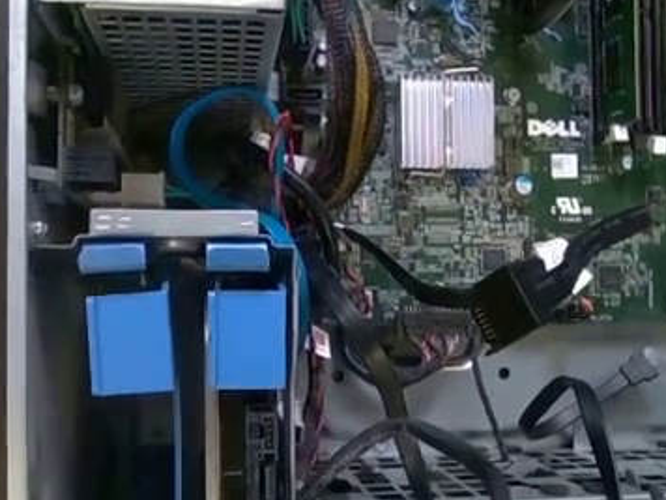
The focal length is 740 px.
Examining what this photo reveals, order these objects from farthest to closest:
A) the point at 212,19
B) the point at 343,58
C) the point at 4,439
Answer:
the point at 343,58, the point at 212,19, the point at 4,439

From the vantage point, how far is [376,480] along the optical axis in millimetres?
287

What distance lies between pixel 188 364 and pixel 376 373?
6.1 centimetres

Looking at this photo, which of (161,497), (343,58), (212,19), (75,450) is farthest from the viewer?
(161,497)

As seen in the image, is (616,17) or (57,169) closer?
(57,169)

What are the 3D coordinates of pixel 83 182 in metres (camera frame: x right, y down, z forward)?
(-0.070, -0.019, 0.207)

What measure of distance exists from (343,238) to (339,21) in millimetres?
103

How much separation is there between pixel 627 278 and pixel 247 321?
0.759ft

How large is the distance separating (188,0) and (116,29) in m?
0.025

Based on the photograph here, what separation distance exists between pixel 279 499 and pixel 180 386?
42 millimetres

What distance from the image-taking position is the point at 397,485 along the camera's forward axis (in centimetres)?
28.1

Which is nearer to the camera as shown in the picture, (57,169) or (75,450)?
(57,169)

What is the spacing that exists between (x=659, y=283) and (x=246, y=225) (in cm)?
24.5

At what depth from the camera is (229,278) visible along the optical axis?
0.199 metres

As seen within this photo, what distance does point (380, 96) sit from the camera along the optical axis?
0.875 ft

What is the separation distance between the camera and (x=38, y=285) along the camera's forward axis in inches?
7.34

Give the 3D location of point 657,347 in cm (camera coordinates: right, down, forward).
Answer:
(15.9, 4.8, 36.6)

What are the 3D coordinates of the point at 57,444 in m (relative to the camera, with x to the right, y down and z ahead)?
(-0.085, 0.060, 0.220)

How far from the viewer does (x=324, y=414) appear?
342 millimetres

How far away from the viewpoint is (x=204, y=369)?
0.201 meters

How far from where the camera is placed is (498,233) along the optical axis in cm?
35.0

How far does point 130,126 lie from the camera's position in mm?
264

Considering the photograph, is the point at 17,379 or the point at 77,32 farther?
the point at 77,32
